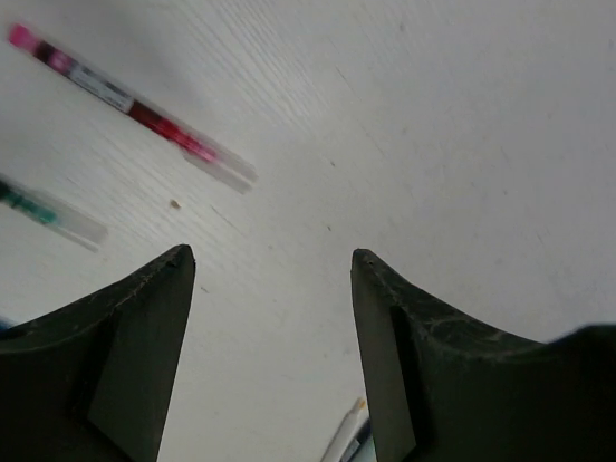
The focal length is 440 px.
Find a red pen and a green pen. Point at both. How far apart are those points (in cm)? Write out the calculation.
Red pen: at (211, 154), depth ≈ 25.4 cm
Green pen: at (42, 209), depth ≈ 24.0 cm
Gap across the image ≈ 9.6 cm
Depth gap = 25.4 - 24.0 = 1.4 cm
Straight-line distance = √(gap across the image² + depth gap²) = √(9.6² + 1.4²) = 9.7 cm
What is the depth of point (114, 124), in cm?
23.2
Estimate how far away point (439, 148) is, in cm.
30.0
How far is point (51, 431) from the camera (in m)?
0.07
